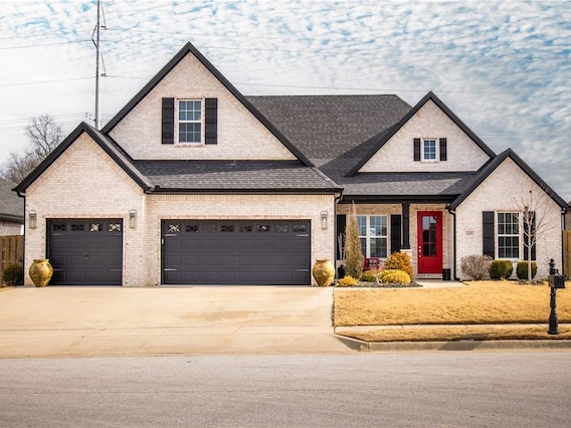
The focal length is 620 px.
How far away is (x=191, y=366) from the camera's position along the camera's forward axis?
393 inches

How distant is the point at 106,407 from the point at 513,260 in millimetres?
19154

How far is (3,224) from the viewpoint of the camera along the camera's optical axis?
32.0 meters

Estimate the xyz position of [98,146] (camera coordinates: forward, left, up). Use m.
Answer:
(21.80, 6.52, 2.36)

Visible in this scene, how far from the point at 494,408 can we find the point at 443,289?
12.1 m

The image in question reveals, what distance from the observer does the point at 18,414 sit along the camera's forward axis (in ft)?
23.5

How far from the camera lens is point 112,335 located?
1344 cm

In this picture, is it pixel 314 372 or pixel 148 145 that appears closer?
pixel 314 372

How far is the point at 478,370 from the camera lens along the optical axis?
9161 mm

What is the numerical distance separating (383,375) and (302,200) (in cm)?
1350

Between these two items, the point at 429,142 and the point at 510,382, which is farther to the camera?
the point at 429,142

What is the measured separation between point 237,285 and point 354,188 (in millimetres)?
6301

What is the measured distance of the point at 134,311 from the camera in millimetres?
16305

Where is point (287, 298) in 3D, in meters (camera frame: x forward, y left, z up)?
(18.05, -0.04, -2.46)

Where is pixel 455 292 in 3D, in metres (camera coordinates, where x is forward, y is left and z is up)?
(18.02, -4.96, -2.30)

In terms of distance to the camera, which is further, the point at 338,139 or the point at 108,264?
the point at 338,139

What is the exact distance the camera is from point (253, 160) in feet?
78.1

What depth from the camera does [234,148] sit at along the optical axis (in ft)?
78.2

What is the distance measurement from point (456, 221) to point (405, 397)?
16.8 meters

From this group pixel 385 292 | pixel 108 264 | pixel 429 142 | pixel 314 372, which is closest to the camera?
pixel 314 372

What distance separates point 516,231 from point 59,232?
1671cm

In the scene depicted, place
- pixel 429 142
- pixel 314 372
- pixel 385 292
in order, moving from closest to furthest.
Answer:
pixel 314 372 < pixel 385 292 < pixel 429 142

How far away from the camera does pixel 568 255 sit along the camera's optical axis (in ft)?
77.4
